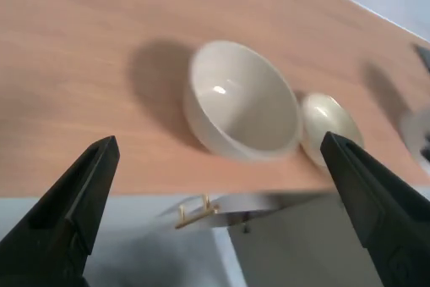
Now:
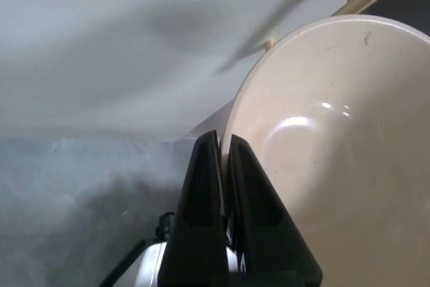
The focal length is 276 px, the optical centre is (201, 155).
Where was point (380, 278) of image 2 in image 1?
out of view
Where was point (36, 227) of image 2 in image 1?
out of view
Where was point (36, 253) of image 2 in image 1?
out of view
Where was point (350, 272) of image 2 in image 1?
out of view
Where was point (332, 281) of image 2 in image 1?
out of view
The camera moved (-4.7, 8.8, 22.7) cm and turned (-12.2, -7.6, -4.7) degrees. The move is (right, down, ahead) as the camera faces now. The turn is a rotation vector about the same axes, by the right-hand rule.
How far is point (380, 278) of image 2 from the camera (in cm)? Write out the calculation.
Match in image 1: out of view, so can't triangulate
Depth by eye ≈ 14.6 cm
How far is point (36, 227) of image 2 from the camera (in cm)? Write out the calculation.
Match in image 1: out of view, so can't triangulate
Depth by eye ≈ 66.3 cm
